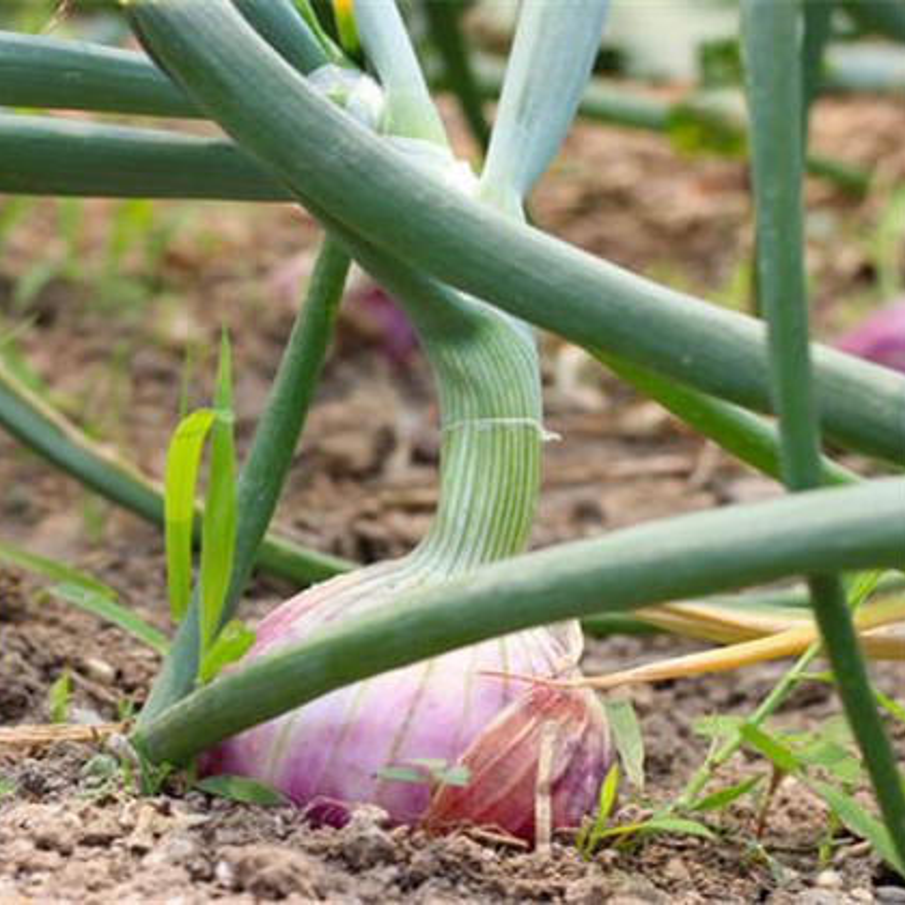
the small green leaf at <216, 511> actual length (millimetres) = 58
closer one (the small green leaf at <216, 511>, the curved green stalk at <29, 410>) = small green leaf
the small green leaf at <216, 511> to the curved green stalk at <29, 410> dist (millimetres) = 205
